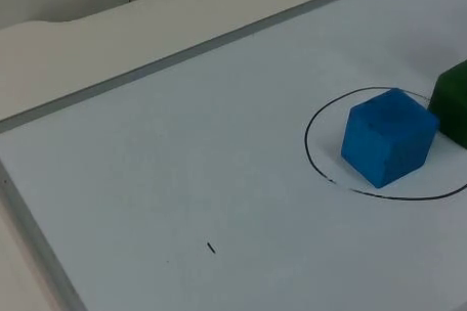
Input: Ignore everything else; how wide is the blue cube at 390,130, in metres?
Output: Looks like 0.075 metres.
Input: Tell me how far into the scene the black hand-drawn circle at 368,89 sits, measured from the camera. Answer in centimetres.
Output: It's 59.8 centimetres away.
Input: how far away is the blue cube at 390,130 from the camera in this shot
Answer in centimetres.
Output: Around 48.2 centimetres.
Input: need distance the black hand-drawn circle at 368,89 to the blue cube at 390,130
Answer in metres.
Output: Estimated: 0.131 metres.
